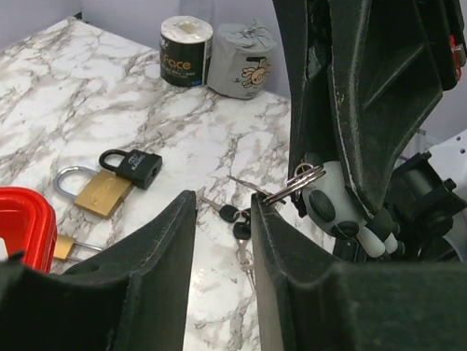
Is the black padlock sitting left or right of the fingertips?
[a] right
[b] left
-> b
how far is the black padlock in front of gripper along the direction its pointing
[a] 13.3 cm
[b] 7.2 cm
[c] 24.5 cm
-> c
